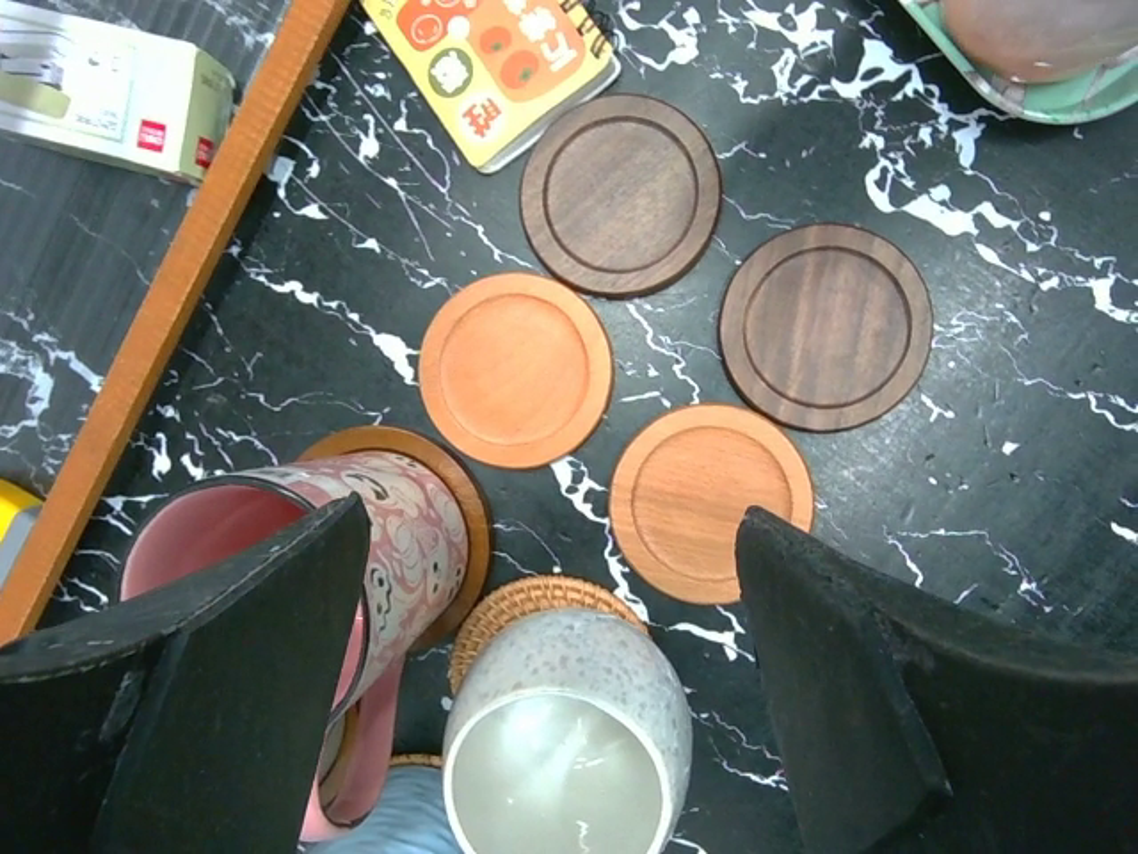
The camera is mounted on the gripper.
Input: If a curtain were drawn across the photo starting from the left edge, would the green tray near (1092, 96) be hidden before the centre is?
Output: no
Input: Where should a highlight box go to cover the green tray near (1092, 96), right or left?
Output: right
